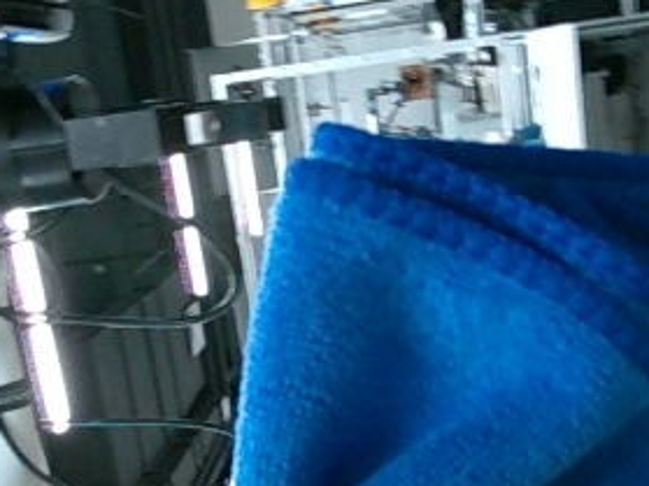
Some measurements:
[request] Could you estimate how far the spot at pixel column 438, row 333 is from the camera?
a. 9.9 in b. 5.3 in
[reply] b
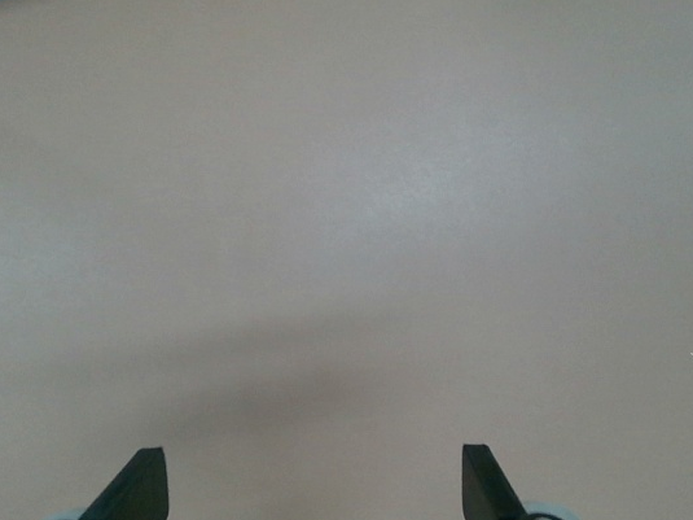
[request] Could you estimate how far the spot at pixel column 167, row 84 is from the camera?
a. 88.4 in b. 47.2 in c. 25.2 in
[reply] c
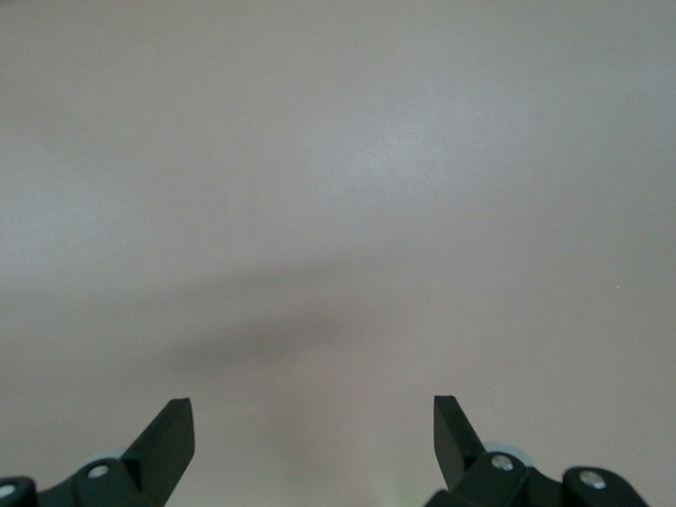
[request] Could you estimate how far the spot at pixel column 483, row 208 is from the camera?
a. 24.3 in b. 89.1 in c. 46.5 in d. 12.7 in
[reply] a
